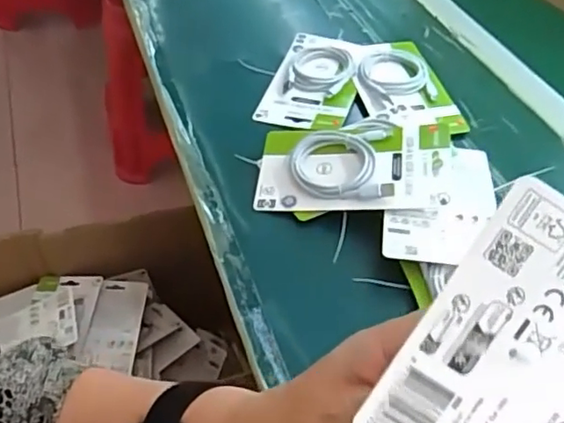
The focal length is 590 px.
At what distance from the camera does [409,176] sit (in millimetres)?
540

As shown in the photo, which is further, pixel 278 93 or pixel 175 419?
pixel 278 93

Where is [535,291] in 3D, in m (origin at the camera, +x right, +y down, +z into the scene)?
(0.080, 0.025, 0.186)

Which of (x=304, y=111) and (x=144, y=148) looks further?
(x=144, y=148)

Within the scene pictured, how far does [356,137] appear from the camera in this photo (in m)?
0.569

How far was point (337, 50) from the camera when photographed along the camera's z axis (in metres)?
0.714

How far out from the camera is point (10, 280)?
35.82 inches

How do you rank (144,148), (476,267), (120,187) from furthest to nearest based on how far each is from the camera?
(120,187) → (144,148) → (476,267)

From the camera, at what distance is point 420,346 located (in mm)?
189

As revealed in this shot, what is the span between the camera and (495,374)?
0.190m

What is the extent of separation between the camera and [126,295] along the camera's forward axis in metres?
0.929

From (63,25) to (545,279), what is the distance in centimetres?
220.8

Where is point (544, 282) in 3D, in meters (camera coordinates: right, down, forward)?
(0.083, 0.022, 0.186)

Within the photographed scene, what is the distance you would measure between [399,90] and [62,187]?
74.75 inches

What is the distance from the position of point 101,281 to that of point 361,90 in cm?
51.4

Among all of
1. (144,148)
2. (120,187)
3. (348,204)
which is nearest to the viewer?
(348,204)

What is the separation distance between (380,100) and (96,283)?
53.6 centimetres

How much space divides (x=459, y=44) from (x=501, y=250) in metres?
0.687

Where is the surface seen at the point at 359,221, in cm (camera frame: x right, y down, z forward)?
(7.0, 0.9, 52.8)

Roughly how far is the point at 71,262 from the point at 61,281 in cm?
3.5

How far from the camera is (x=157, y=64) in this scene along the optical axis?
742mm

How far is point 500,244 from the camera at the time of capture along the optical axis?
0.608ft

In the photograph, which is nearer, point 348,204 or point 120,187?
point 348,204
